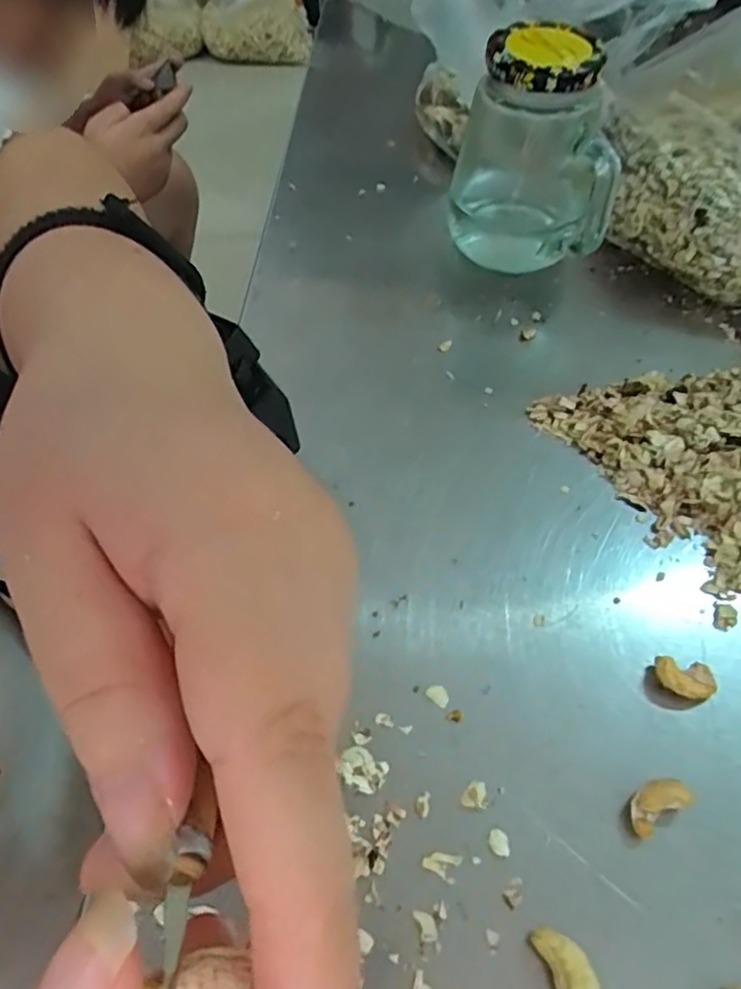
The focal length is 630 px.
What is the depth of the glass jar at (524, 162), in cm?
35.6
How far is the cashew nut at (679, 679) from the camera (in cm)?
22.9
